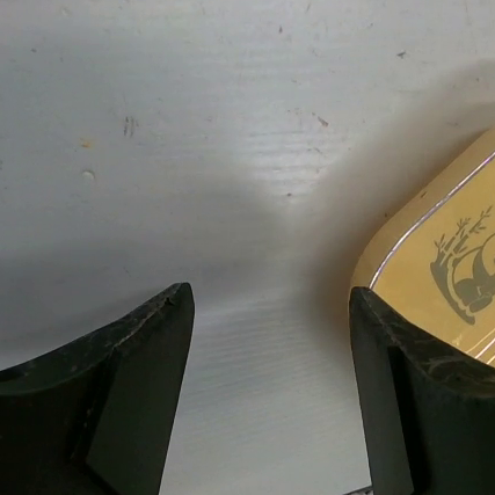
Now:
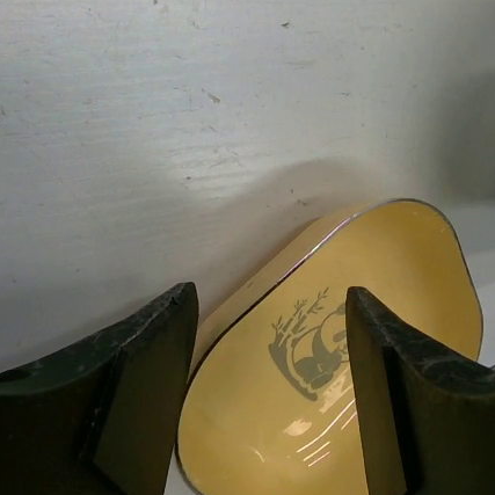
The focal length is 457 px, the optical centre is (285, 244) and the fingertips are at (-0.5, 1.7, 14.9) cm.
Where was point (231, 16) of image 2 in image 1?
[349, 45]
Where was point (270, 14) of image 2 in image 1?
[388, 43]
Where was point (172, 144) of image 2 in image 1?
[278, 162]
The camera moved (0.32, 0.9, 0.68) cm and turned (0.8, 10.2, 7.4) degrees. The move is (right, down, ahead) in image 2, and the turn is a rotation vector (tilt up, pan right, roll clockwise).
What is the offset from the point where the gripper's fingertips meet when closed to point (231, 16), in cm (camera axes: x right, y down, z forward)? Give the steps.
Match in image 1: (349, 45)
Lens distortion: small
Without the rotation = (349, 45) rotated by (-0.8, -10.2, -7.4) degrees = (242, 52)
Shift in y = 52 - 16 = 36 px
Pixels from centre = 52 - 244 = -192 px
Depth = (focal length · move down - pixels from centre · move ahead) / shift = (457 · 0.9 - (-192) · 0.68) / 36 = (411.3 - (-130.56)) / 36 = 541.86 / 36 = 15.1 cm
Right of the camera = (x - centre x) · depth / focal length = (231 - 285) · 15.1 / 457 = -1.8 cm
Down from the camera = (y - centre y) · depth / focal length = (16 - 244) · 15.1 / 457 = -7.5 cm
Offset = (right, down, depth) - fingertips = (-1.8, -7.5, 15.1) - (-0.5, 1.7, 14.9) = (-1.3, -9.2, 0.2) cm
Would closing now pinch that exact spot? no
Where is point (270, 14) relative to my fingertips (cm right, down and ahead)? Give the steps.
Match in image 1: (388, 43)
Lens distortion: small
Without the rotation = (388, 43) rotated by (-0.8, -10.2, -7.4) degrees = (279, 48)
Shift in y = 48 - 14 = 34 px
Pixels from centre = 48 - 244 = -196 px
Depth = (focal length · move down - pixels from centre · move ahead) / shift = (457 · 0.9 - (-196) · 0.68) / 34 = (411.3 - (-133.28)) / 34 = 544.58 / 34 = 16.0 cm
Right of the camera = (x - centre x) · depth / focal length = (270 - 285) · 16.0 / 457 = -0.5 cm
Down from the camera = (y - centre y) · depth / focal length = (14 - 244) · 16.0 / 457 = -8.1 cm
Offset = (right, down, depth) - fingertips = (-0.5, -8.1, 16.0) - (-0.5, 1.7, 14.9) = (0.0, -9.8, 1.1) cm
Would closing now pinch that exact spot? no
